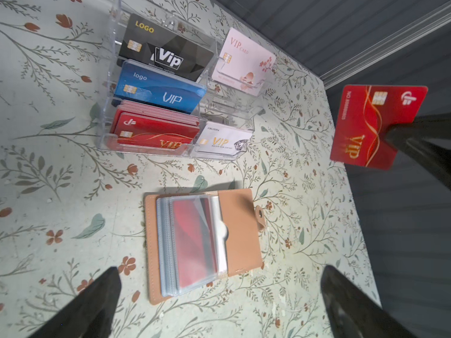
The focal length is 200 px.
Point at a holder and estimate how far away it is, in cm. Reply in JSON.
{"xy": [239, 225], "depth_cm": 28.5}
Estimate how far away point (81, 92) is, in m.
0.217
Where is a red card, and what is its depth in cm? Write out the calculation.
Pixel: (374, 122)
Edges: (371, 168), (385, 85)
Apparent size = √((385 - 371)² + (168 - 85)²) = 84 px
Physical size ≈ 8.1 cm
Depth = focal length × physical size / apparent size = 200 × 8.1 / 84 = 19.3 cm
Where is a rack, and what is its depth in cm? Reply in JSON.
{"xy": [149, 148], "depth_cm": 23.7}
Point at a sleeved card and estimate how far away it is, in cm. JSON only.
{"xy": [193, 241], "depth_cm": 23.7}
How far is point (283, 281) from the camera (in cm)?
34.0
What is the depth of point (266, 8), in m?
0.491
